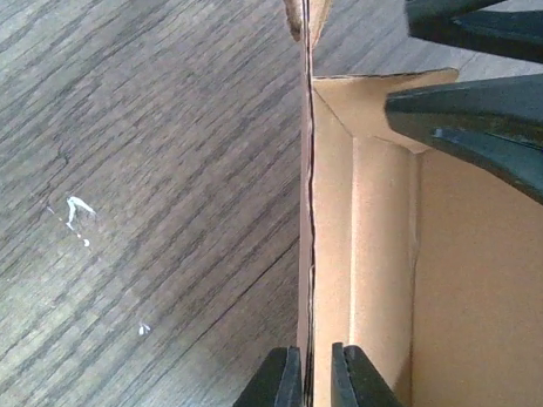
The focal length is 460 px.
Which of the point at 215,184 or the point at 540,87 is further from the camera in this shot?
the point at 215,184

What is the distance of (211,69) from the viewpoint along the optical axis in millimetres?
232

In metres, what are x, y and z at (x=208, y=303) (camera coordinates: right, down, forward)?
(-0.030, 0.048, 0.225)

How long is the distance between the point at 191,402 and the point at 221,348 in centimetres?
2.8

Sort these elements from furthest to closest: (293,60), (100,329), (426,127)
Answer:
(293,60)
(100,329)
(426,127)

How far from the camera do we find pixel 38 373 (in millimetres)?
208

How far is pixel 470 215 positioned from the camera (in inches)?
7.69

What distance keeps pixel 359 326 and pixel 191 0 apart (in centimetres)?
18.2

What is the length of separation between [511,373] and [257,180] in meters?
0.143

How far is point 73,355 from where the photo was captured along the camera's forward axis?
8.31 inches

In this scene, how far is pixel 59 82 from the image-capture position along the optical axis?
0.710ft

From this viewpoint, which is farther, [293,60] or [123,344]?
[293,60]

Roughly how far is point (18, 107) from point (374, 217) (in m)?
0.172

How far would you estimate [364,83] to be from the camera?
15.6 cm

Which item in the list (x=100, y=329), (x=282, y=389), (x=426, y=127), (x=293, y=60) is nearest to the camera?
(x=282, y=389)

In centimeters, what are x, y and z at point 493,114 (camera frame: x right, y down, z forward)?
(5.3, -2.1, 10.5)

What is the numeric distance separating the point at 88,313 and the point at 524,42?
0.676ft

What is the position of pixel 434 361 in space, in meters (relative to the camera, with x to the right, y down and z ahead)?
(0.078, 0.076, 0.212)

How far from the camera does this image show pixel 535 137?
0.332 feet

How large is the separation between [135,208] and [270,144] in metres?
0.072

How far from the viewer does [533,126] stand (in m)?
0.098

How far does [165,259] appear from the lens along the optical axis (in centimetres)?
22.2

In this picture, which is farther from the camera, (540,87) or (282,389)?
(540,87)
